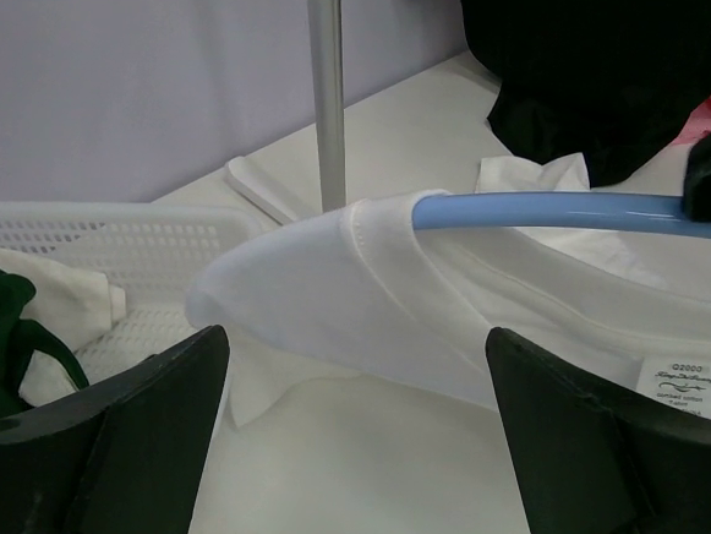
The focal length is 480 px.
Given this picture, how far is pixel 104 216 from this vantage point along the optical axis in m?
0.43

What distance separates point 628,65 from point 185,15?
472 millimetres

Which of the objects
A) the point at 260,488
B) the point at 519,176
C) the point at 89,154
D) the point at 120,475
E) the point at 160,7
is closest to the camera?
the point at 120,475

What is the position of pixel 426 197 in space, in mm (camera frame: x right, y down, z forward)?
(21, -20, 140)

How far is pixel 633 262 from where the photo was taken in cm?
48.4

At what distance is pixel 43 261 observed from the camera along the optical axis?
44.0 cm

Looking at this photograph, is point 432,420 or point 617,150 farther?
point 617,150

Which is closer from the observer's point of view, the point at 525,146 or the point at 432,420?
the point at 432,420

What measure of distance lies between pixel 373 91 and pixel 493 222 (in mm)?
633

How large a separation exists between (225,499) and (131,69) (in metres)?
0.42

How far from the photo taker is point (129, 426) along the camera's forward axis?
3.42 inches

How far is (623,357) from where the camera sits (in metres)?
0.16

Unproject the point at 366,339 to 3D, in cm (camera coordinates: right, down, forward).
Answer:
(0.5, 3.0, 19.3)

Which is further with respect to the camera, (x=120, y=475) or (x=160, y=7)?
(x=160, y=7)

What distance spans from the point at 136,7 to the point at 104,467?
1.647ft

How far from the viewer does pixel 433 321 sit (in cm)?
16.8

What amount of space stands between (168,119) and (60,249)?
0.617 ft

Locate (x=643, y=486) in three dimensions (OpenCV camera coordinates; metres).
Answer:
(0.042, 0.032, 0.067)

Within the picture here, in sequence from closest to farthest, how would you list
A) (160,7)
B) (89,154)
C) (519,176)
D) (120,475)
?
(120,475) < (160,7) < (89,154) < (519,176)

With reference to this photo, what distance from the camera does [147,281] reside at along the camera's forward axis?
1.556ft

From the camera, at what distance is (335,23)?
1.123ft

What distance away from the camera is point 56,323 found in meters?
0.44

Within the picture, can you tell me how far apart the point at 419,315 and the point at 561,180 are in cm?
42.7
